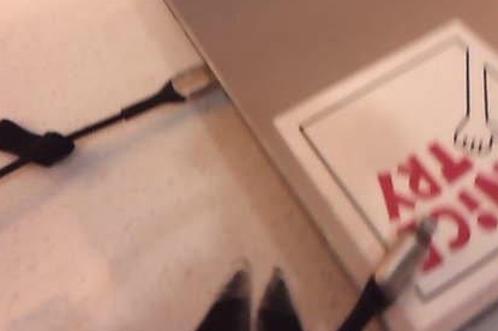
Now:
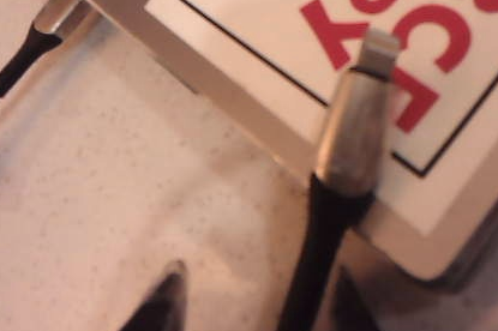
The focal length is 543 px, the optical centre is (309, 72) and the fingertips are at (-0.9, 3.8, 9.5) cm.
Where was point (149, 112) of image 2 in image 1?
[232, 177]
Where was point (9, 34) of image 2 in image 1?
[127, 67]
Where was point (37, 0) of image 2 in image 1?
[159, 53]
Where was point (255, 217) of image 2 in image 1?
[292, 277]
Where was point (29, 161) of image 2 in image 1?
[125, 171]
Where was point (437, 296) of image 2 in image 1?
out of view
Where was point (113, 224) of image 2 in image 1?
[186, 243]
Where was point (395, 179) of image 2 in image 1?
[409, 296]
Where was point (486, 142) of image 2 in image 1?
[462, 296]
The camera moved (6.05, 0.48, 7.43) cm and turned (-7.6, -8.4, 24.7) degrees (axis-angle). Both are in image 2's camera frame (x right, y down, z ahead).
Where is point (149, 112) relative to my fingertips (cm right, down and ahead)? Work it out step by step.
Match in image 1: (232, 177)
Lens distortion: small
Corrected for the turn = (232, 177) rotated by (7.6, 8.4, -24.7) degrees = (345, 111)
Disparity in x = 345 - 149 = 196 px
Pixels from centre = 345 - 309 = 36 px
Depth = (focal length · move right - pixels from centre · move ahead) / disparity = (543 · 6.05 - 36 · 7.43) / 196 = (3285.15 - 267.48) / 196 = 3017.67 / 196 = 15.4 cm
Right of the camera = (x - centre x) · depth / focal length = (149 - 309) · 15.4 / 543 = -4.5 cm
Down from the camera = (y - centre y) · depth / focal length = (112 - 72) · 15.4 / 543 = 1.1 cm
From the fingertips = (right, down, depth) - fingertips = (-4.5, 1.1, 15.4) - (-0.9, 3.8, 9.5) = (-3.6, -2.7, 5.9) cm
Between the fingers? no
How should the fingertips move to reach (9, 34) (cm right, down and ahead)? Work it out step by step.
Match in image 1: (127, 67)
Lens distortion: small
Corrected for the turn = (127, 67) rotated by (7.6, 8.4, -24.7) degrees = (208, 56)
Disparity in x = 208 - 9 = 199 px
Pixels from centre = 208 - 309 = -101 px
Depth = (focal length · move right - pixels from centre · move ahead) / disparity = (543 · 6.05 - (-101) · 7.43) / 199 = (3285.15 - (-750.43)) / 199 = 4035.58 / 199 = 20.3 cm
Right of the camera = (x - centre x) · depth / focal length = (9 - 309) · 20.3 / 543 = -11.2 cm
Down from the camera = (y - centre y) · depth / focal length = (34 - 72) · 20.3 / 543 = -1.4 cm
From the fingertips = (right, down, depth) - fingertips = (-11.2, -1.4, 20.3) - (-0.9, 3.8, 9.5) = (-10.3, -5.2, 10.8) cm
Between the fingers? no
